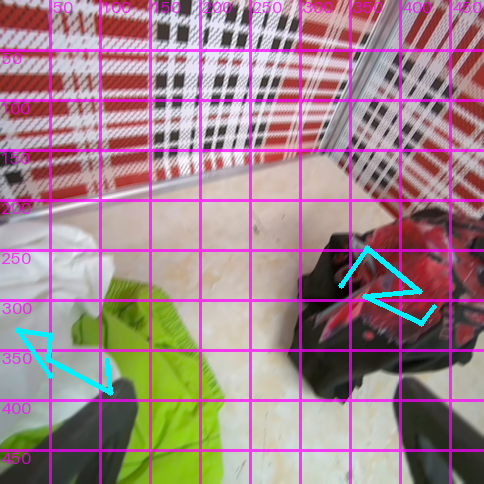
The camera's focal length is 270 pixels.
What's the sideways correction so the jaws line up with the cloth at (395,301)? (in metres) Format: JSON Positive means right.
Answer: {"right_m": 0.142}
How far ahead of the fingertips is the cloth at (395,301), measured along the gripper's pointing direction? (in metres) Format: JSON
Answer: {"estimate_m": 0.165}
